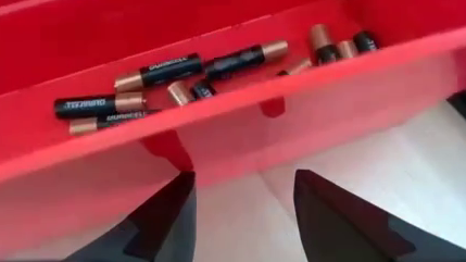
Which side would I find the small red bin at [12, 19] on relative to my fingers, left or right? left
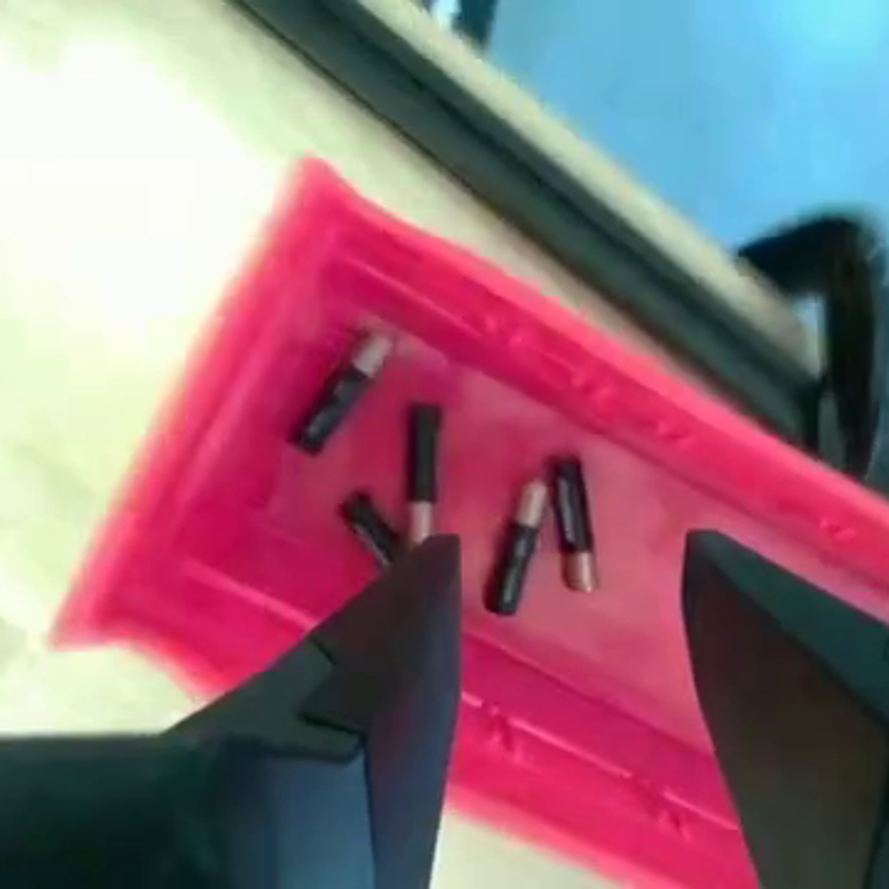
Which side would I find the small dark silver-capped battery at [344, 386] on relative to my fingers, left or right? left
